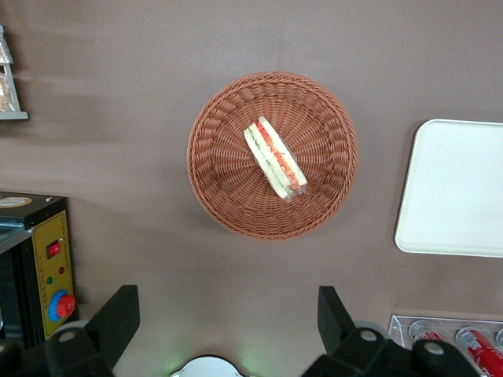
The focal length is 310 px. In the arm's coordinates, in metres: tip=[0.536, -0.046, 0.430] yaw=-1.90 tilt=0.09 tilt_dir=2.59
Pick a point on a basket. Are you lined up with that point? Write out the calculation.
Basket: at (228, 206)
Where the gripper would land: (249, 165)
Gap right in the image: about -0.041 m
Gap up in the image: about -0.077 m
Image right, in the arm's axes = (cos(yaw), sin(yaw)) = (cos(-1.90), sin(-1.90)) = (-0.323, -0.946)
Image up, in the arm's axes = (-sin(yaw), cos(yaw)) = (0.946, -0.323)
Move = gap right * image right + gap up * image up = -0.041 * (-0.323, -0.946) + (-0.077) * (0.946, -0.323) = (-0.060, 0.064) m
Goal = tip + move = (0.536, -0.046) + (-0.060, 0.064) = (0.476, 0.018) m
Length of the move = sqrt((-0.060)^2 + 0.064^2) = 0.088 m
Lined up (within 0.02 m)? 0.088 >= 0.02, so no
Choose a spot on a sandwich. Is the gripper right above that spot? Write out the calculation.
Sandwich: at (274, 158)
Where the gripper would land: (249, 165)
Gap right in the image: about 0.042 m
Gap up in the image: about 0.024 m
Image right, in the arm's axes = (cos(yaw), sin(yaw)) = (cos(-1.90), sin(-1.90)) = (-0.323, -0.946)
Image up, in the arm's axes = (-sin(yaw), cos(yaw)) = (0.946, -0.323)
Move = gap right * image right + gap up * image up = 0.042 * (-0.323, -0.946) + 0.024 * (0.946, -0.323) = (0.009, -0.047) m
Goal = tip + move = (0.536, -0.046) + (0.009, -0.047) = (0.545, -0.093) m
Length of the move = sqrt(0.009^2 + (-0.047)^2) = 0.048 m
Lined up (within 0.02 m)? 0.048 >= 0.02, so no
